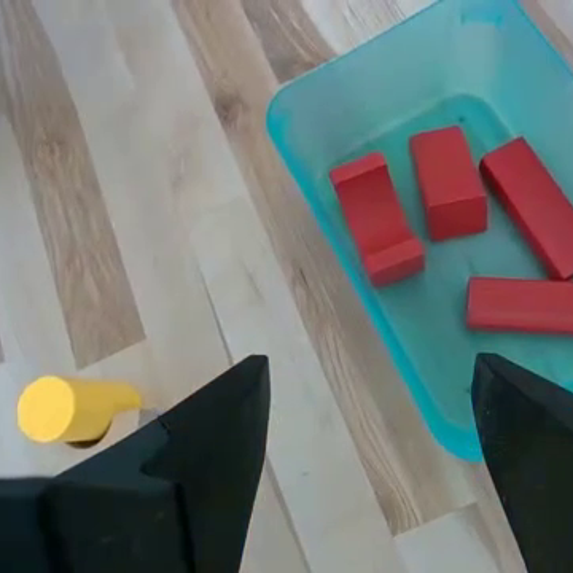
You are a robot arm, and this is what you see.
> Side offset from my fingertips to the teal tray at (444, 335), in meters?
right: 0.050 meters
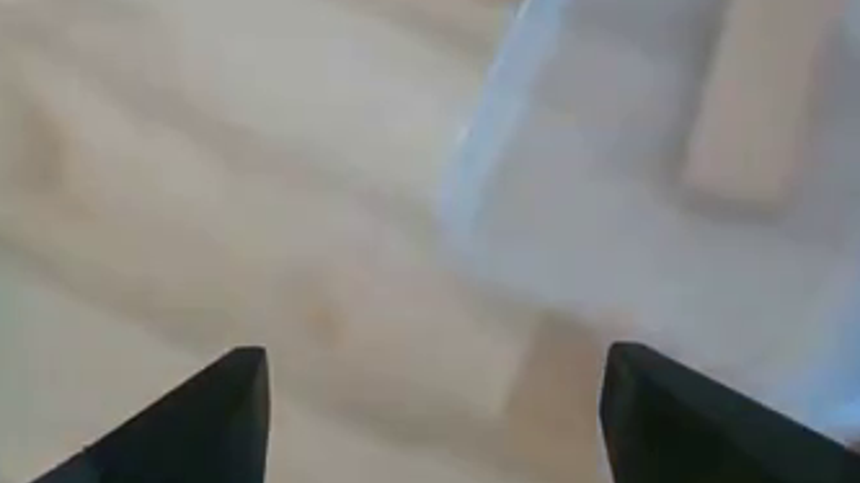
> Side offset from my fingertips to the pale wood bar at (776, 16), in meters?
right: 0.124 meters
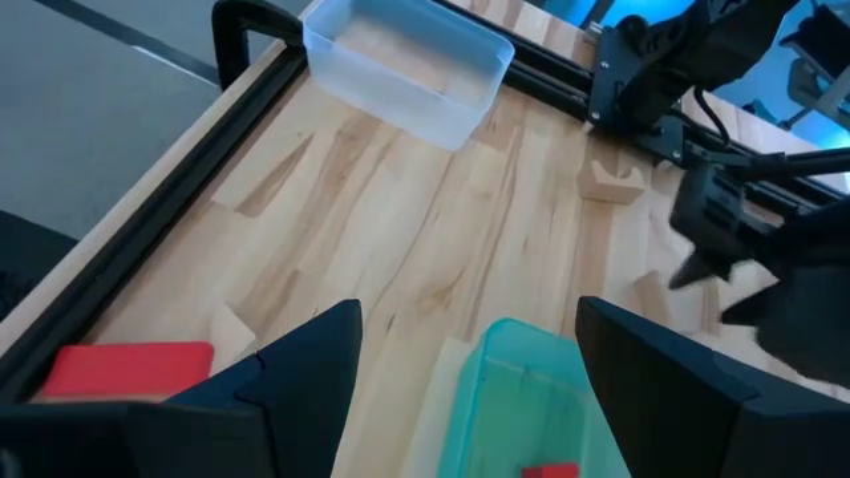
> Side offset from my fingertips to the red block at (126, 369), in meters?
left: 0.189 meters
